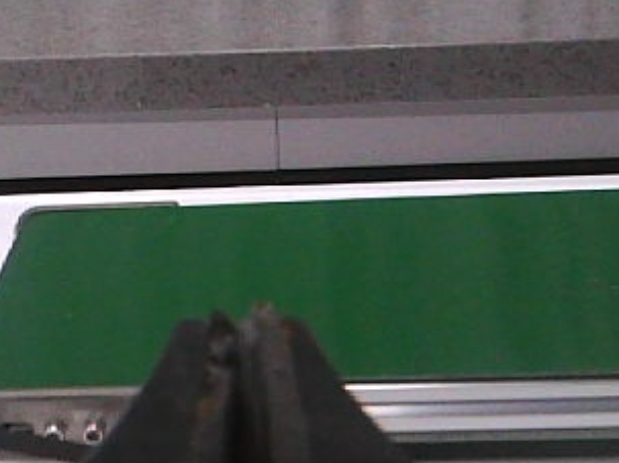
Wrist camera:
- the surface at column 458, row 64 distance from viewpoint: 63.9 cm.
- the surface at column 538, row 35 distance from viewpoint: 64.7 cm.
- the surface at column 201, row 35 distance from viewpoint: 66.2 cm.
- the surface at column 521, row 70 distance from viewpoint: 64.3 cm.
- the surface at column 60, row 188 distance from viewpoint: 67.6 cm.
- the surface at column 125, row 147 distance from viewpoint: 66.6 cm.
